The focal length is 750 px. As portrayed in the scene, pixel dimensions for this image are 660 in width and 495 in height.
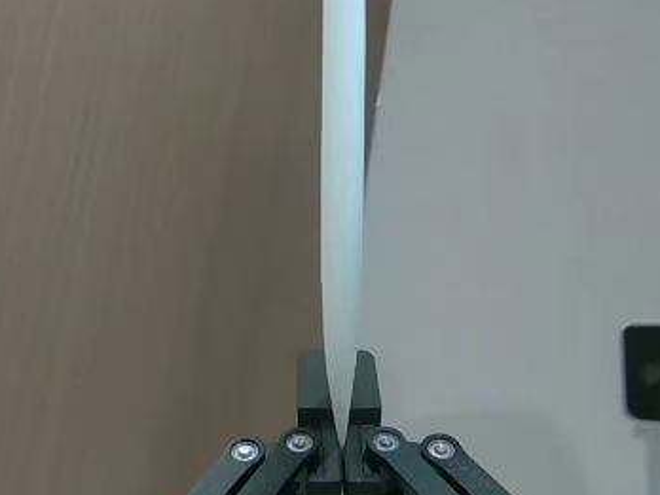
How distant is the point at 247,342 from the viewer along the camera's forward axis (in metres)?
0.721

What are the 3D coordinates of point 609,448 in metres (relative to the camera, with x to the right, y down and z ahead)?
(0.288, 0.206, 0.785)

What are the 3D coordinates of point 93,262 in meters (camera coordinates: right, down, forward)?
(-0.168, 0.011, 0.528)

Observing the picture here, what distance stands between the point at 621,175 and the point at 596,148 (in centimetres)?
4.0

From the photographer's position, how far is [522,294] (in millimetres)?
839

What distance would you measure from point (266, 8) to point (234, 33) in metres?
0.061

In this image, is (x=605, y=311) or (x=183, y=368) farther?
(x=605, y=311)

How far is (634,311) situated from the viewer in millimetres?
791

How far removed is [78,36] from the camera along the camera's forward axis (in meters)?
0.491

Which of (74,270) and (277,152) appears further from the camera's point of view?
(277,152)

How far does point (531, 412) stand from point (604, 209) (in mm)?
233

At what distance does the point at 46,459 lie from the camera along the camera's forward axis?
509 millimetres

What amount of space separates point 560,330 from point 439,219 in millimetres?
186

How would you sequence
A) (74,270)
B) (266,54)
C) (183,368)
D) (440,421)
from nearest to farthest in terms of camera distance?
(74,270) < (183,368) < (266,54) < (440,421)

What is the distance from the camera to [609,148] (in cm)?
82.0

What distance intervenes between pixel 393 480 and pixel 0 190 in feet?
1.222

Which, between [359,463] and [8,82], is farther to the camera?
[8,82]

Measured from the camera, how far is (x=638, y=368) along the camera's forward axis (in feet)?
1.054

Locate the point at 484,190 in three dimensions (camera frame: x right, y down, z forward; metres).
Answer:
(0.179, -0.067, 0.872)

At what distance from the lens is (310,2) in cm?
76.7

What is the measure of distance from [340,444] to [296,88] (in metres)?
0.631

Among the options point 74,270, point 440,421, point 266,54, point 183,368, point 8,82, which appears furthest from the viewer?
point 440,421

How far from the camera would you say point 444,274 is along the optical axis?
0.878 m
